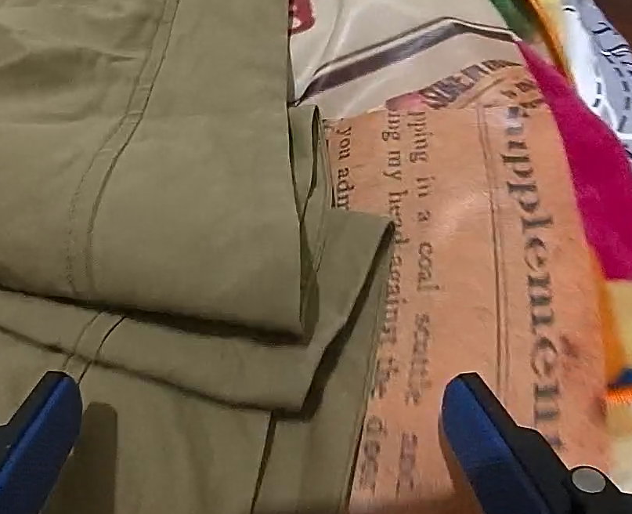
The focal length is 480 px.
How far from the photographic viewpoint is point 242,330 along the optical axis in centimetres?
13.9

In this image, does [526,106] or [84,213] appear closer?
[84,213]

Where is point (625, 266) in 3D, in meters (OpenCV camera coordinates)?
(0.113, 0.003, 0.150)

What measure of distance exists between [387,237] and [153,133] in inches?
3.58

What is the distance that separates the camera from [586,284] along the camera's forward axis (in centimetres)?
14.3

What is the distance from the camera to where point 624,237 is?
0.157 m

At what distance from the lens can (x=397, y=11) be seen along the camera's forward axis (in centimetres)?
20.8

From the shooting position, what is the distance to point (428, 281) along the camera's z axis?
0.163 meters

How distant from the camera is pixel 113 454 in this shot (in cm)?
11.5

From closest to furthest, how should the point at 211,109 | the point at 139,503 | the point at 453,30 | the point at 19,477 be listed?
the point at 19,477 → the point at 139,503 → the point at 211,109 → the point at 453,30

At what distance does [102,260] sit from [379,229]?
9.3 centimetres

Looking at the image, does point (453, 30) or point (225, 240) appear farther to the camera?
point (453, 30)

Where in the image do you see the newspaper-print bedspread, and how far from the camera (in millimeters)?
(464, 235), 167 millimeters

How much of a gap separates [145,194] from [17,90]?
0.089 metres

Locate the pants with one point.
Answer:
(41, 172)

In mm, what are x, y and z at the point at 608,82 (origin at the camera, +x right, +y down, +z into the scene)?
(174, -99, 233)

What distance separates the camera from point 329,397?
0.144 metres

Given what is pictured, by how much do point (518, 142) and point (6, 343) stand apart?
0.199 metres

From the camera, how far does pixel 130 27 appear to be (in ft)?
0.653
